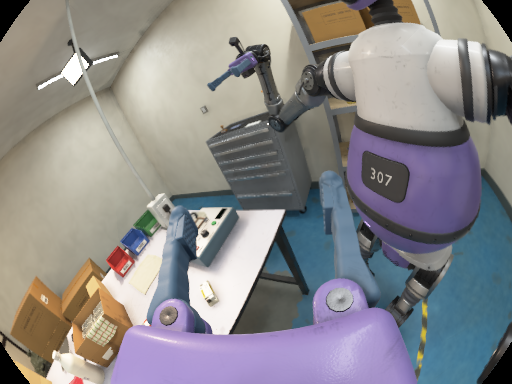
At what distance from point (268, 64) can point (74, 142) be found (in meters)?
3.163

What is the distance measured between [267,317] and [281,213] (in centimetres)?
84.1

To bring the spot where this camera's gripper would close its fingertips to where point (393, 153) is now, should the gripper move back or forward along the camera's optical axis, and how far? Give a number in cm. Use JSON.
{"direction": "forward", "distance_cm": 10.4}

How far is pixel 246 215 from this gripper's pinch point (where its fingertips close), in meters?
0.632

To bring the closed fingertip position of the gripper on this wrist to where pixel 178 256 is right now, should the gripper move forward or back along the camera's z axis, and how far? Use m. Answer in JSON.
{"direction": "back", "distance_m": 0.042}

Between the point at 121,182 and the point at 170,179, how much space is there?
94.3 centimetres

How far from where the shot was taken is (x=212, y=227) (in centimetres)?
66.0

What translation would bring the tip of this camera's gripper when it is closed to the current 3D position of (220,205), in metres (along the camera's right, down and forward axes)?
(-0.501, 0.182, 2.354)

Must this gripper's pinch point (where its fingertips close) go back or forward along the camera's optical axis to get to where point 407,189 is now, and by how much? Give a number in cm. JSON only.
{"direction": "forward", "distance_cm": 9.8}

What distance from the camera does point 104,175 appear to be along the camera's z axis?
2.204 meters

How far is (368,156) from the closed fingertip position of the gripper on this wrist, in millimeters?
286

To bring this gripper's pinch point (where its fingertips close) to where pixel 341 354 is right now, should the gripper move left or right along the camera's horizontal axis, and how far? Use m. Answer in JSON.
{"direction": "right", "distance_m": 0.020}

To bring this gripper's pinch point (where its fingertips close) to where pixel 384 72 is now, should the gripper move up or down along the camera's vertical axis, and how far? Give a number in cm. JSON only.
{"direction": "up", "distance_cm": 19.6}

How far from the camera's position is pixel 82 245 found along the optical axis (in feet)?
5.759

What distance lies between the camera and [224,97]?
1.665 metres

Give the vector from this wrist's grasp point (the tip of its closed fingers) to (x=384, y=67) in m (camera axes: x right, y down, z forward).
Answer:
(0.201, -0.202, 0.042)

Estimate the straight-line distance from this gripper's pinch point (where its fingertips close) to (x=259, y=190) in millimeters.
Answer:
1510

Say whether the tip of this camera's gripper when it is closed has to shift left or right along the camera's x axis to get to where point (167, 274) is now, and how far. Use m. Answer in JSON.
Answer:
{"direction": "left", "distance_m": 0.044}

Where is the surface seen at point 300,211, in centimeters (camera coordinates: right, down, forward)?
(42.9, 18.8, 167.7)

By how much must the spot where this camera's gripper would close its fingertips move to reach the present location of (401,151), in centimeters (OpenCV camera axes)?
(24.5, -7.7, 8.8)
